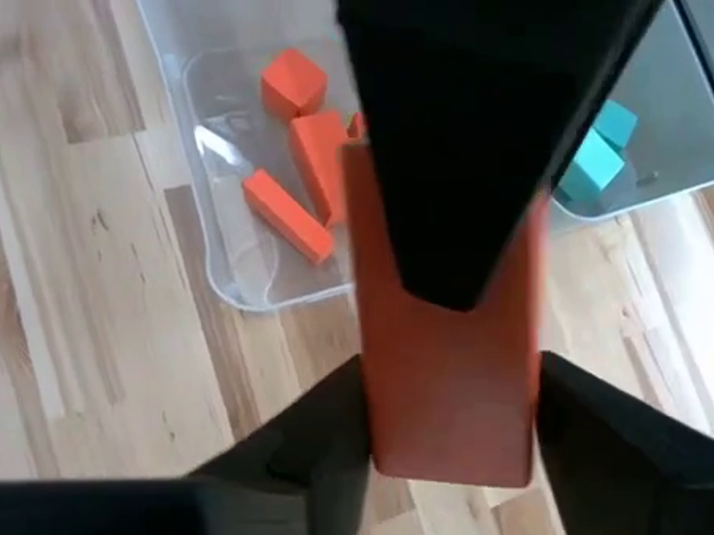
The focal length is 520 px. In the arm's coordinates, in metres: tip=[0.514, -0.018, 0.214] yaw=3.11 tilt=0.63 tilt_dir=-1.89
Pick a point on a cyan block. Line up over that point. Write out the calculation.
Cyan block: pixel (597, 163)
Spot straight below the gripper: (459, 372)
Error right in the image ≈ 0.149 m
Error up in the image ≈ 0.150 m
Image right, in the arm's axes = (cos(yaw), sin(yaw)) = (cos(3.11), sin(3.11)) = (-1.000, 0.032)
Image up, in the arm's axes = (-sin(yaw), cos(yaw)) = (-0.032, -1.000)
Move = error right × image right + error up × image up = 0.149 × (-1.000, 0.032) + 0.150 × (-0.032, -1.000) = (-0.154, -0.145) m
Goal = tip + move = (0.514, -0.018) + (-0.154, -0.145) = (0.360, -0.163) m
Distance to move = √((-0.154)² + (-0.145)²) = 0.212 m
Lined up before moving (within 0.02 m)? 0.212 ≥ 0.02, so no
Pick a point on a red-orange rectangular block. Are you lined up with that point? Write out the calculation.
Red-orange rectangular block: pixel (266, 197)
Spot straight below the gripper: (459, 372)
Error right in the image ≈ -0.057 m
Error up in the image ≈ 0.109 m
Image right, in the arm's axes = (cos(yaw), sin(yaw)) = (cos(3.11), sin(3.11)) = (-1.000, 0.032)
Image up, in the arm's axes = (-sin(yaw), cos(yaw)) = (-0.032, -1.000)
Move = error right × image right + error up × image up = -0.057 × (-1.000, 0.032) + 0.109 × (-0.032, -1.000) = (0.054, -0.111) m
Goal = tip + move = (0.514, -0.018) + (0.054, -0.111) = (0.568, -0.129) m
Distance to move = √(0.054² + (-0.111)²) = 0.123 m
Lined up (within 0.02 m)? 0.123 ≥ 0.02, so no
